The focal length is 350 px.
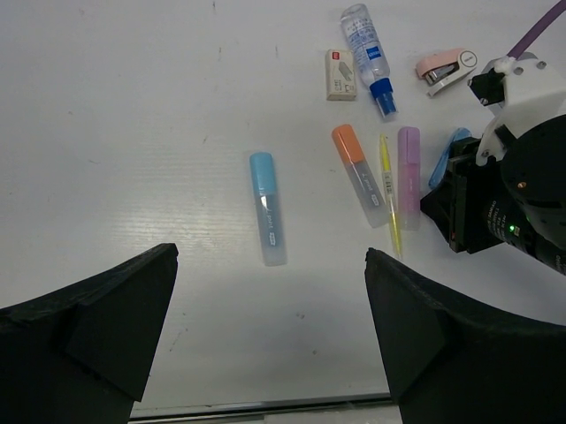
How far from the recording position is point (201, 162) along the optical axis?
367mm

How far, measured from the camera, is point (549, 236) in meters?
0.194

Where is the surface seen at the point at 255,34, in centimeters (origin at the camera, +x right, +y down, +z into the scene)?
(-3.2, -20.6, 39.4)

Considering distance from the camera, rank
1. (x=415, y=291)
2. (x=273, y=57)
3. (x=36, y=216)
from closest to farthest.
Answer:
(x=415, y=291) < (x=36, y=216) < (x=273, y=57)

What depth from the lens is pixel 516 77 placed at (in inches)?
9.64

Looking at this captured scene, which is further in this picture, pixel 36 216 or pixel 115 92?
pixel 115 92

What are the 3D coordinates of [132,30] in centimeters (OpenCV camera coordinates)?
(-16.5, -20.2, 37.6)

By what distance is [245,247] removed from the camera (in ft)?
1.188

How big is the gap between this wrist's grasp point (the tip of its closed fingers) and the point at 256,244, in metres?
0.216

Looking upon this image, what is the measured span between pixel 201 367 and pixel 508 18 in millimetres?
559

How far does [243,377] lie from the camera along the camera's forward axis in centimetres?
34.6

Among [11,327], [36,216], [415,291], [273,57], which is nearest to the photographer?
[11,327]

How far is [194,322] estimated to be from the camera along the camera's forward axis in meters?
0.346

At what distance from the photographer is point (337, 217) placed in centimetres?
37.9

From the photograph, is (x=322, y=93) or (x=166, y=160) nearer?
(x=166, y=160)

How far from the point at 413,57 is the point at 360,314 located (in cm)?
30.9

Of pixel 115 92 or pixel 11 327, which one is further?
pixel 115 92

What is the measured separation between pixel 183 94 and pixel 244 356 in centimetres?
28.3

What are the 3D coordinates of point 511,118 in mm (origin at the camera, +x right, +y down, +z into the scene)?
(167, -70, 251)

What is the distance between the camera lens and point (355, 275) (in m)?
0.374

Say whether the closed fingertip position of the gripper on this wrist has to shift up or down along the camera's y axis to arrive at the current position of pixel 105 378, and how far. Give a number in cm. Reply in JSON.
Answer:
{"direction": "down", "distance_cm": 2.7}

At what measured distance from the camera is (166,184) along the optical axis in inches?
14.16

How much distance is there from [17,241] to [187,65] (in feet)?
0.816

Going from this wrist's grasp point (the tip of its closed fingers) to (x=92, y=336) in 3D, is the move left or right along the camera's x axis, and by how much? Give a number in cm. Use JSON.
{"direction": "left", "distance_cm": 4.2}

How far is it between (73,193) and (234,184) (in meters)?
0.161

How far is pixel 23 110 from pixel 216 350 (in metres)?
0.313

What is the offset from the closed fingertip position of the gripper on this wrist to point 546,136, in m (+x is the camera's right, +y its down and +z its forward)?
(0.147, -0.059, 0.034)
